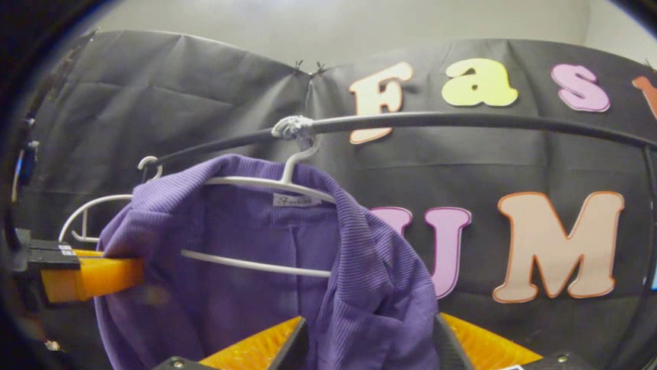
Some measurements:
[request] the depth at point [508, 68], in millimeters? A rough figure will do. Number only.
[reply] 539
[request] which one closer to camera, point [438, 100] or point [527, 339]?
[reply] point [527, 339]
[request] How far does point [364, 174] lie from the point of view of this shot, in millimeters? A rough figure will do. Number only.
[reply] 762
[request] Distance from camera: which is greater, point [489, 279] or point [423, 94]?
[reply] point [423, 94]
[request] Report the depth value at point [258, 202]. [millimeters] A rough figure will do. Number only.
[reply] 256
